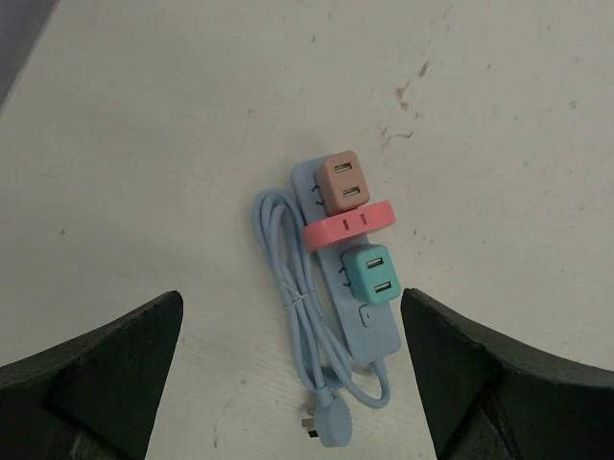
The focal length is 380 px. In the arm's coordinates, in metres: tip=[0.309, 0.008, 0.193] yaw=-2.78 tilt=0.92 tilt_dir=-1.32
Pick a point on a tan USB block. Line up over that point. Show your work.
Tan USB block: at (340, 179)
Going straight down, the gripper lands at: (275, 277)
Gap right in the picture ≈ 0.042 m
Gap up in the picture ≈ 0.070 m
Picture right, in the arm's axes = (cos(yaw), sin(yaw)) = (cos(-2.78), sin(-2.78)) = (-0.935, -0.354)
Picture up, in the arm's axes = (-sin(yaw), cos(yaw)) = (0.354, -0.935)
Move = gap right × picture right + gap up × picture up = 0.042 × (-0.935, -0.354) + 0.070 × (0.354, -0.935) = (-0.014, -0.080) m
Goal = tip + move = (0.309, 0.008) + (-0.014, -0.080) = (0.295, -0.072) m
Distance to move = √((-0.014)² + (-0.080)²) = 0.081 m
Lined up already (within 0.02 m)? 0.081 ≥ 0.02, so no
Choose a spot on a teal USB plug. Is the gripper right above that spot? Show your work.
Teal USB plug: at (371, 275)
Going straight down, the gripper lands at: (275, 277)
Gap right in the picture ≈ 0.065 m
Gap up in the picture ≈ 0.003 m
Picture right, in the arm's axes = (cos(yaw), sin(yaw)) = (cos(-2.78), sin(-2.78)) = (-0.935, -0.354)
Picture up, in the arm's axes = (-sin(yaw), cos(yaw)) = (0.354, -0.935)
Move = gap right × picture right + gap up × picture up = 0.065 × (-0.935, -0.354) + 0.003 × (0.354, -0.935) = (-0.060, -0.026) m
Goal = tip + move = (0.309, 0.008) + (-0.060, -0.026) = (0.249, -0.018) m
Distance to move = √((-0.060)² + (-0.026)²) = 0.065 m
Lined up (within 0.02 m)? 0.065 ≥ 0.02, so no
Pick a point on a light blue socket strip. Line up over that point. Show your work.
Light blue socket strip: at (376, 340)
Going straight down, the gripper lands at: (275, 277)
Gap right in the picture ≈ 0.084 m
Gap up in the picture ≈ -0.053 m
Picture right, in the arm's axes = (cos(yaw), sin(yaw)) = (cos(-2.78), sin(-2.78)) = (-0.935, -0.354)
Picture up, in the arm's axes = (-sin(yaw), cos(yaw)) = (0.354, -0.935)
Move = gap right × picture right + gap up × picture up = 0.084 × (-0.935, -0.354) + (-0.053) × (0.354, -0.935) = (-0.097, 0.020) m
Goal = tip + move = (0.309, 0.008) + (-0.097, 0.020) = (0.212, 0.028) m
Distance to move = √((-0.097)² + 0.020²) = 0.099 m
Lined up already (within 0.02 m)? 0.099 ≥ 0.02, so no
